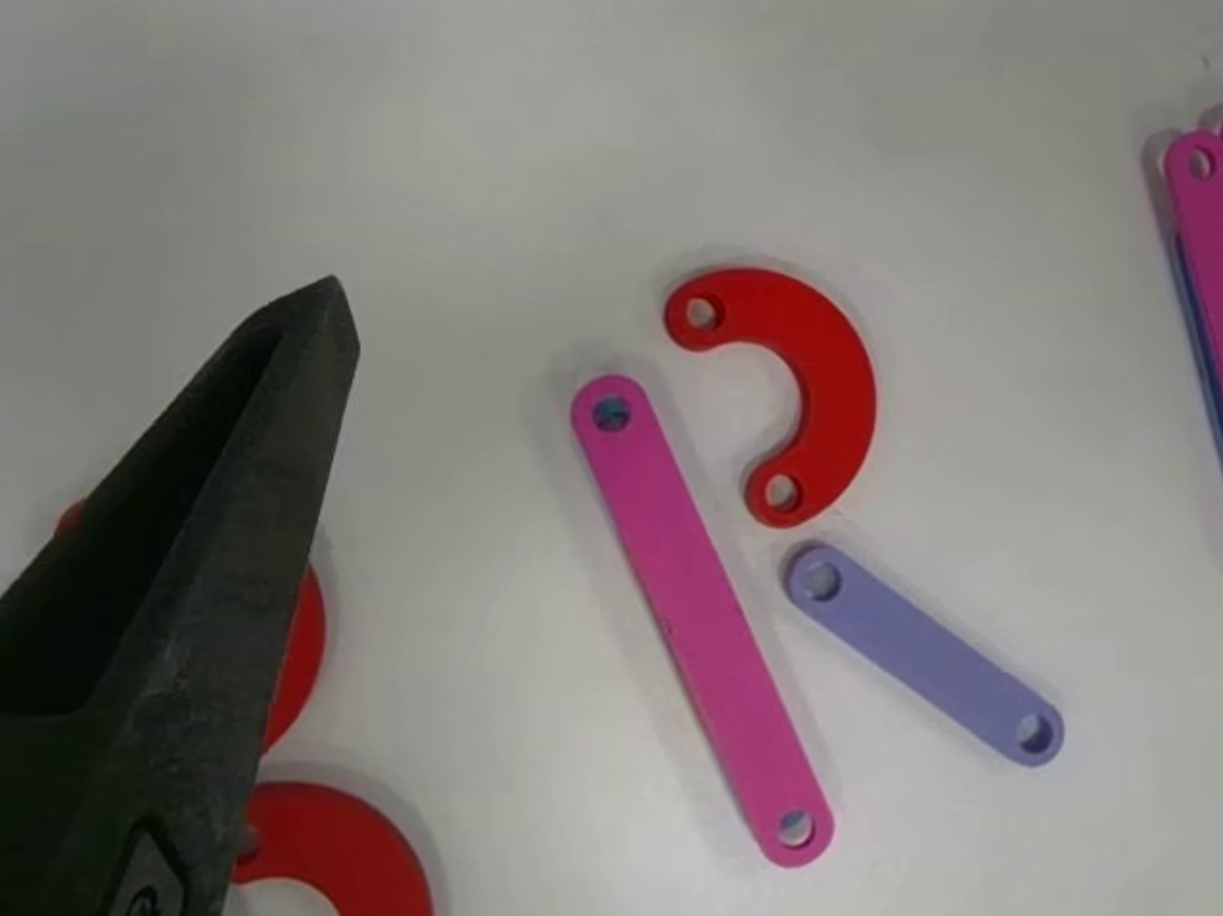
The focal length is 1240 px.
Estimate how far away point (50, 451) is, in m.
0.288
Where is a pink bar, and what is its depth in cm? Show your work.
Location: (635, 474)
Endpoints: (594, 382), (808, 861)
Apparent size = √((808 - 594)² + (861 - 382)²) = 525 px
Physical size ≈ 13.0 cm
Distance = focal length · physical size / apparent size = 1240 · 13.0 / 525 = 30.7 cm
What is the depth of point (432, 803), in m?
0.298
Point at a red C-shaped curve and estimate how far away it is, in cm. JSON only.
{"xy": [746, 301], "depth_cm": 32.0}
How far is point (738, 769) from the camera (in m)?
0.304
